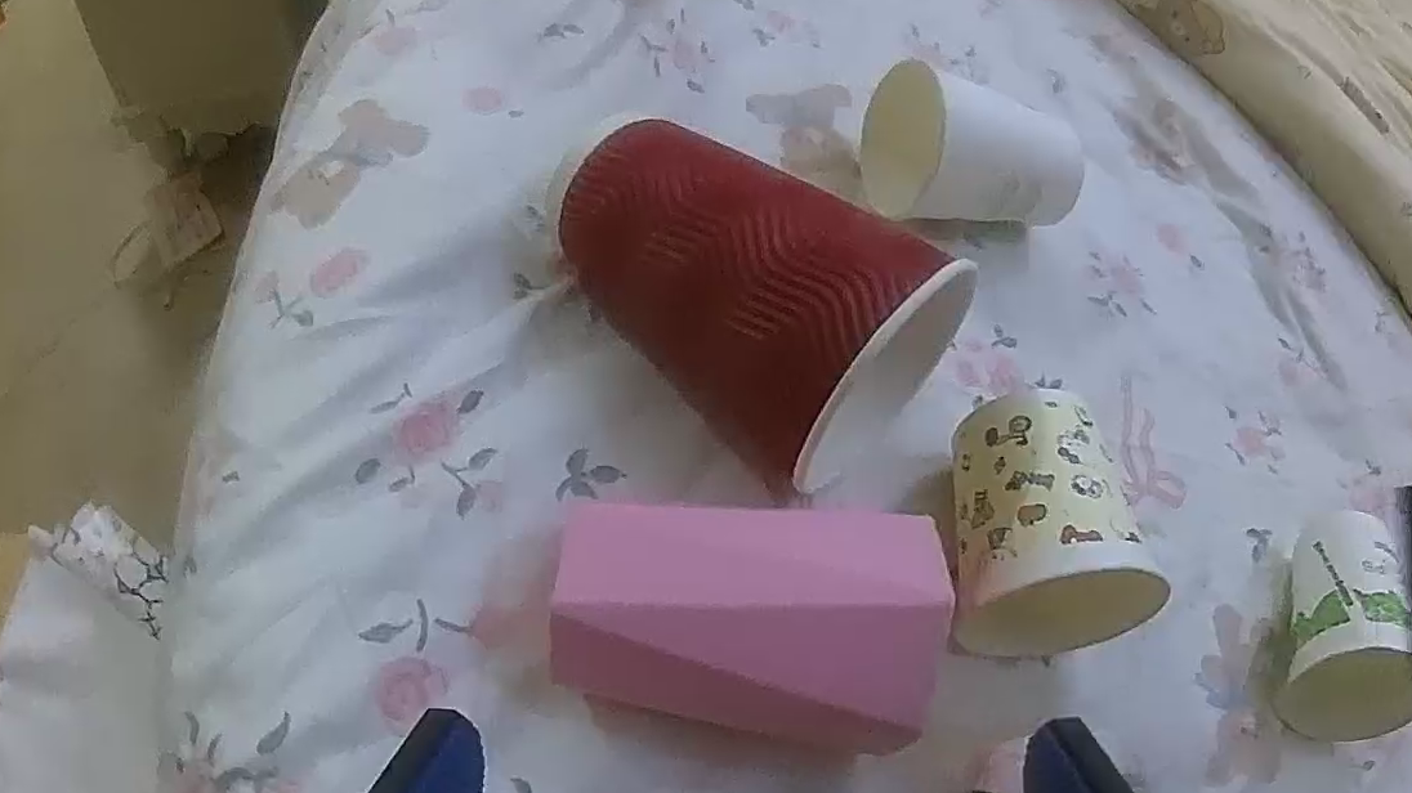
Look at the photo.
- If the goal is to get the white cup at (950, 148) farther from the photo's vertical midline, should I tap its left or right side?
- left
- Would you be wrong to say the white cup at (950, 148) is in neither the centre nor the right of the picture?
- yes
